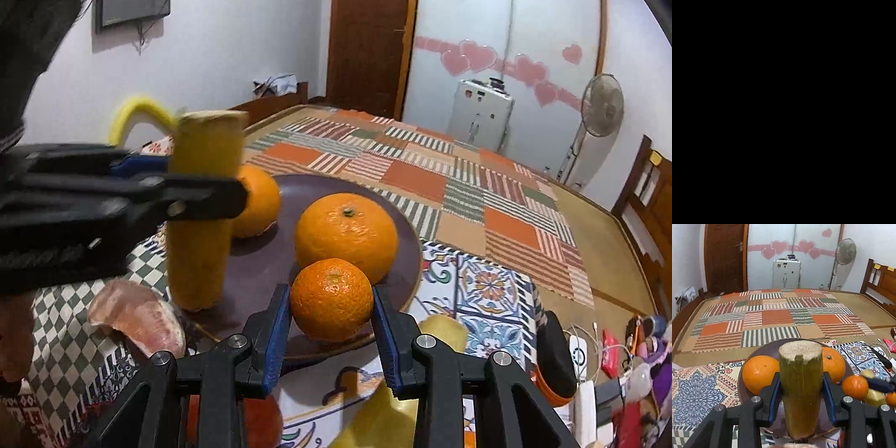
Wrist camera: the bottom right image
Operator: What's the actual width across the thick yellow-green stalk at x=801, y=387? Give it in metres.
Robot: In reality, the thick yellow-green stalk at x=801, y=387 is 0.032 m wide.
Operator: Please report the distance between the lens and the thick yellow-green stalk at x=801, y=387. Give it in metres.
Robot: Along the camera's viewing axis, the thick yellow-green stalk at x=801, y=387 is 0.091 m out.
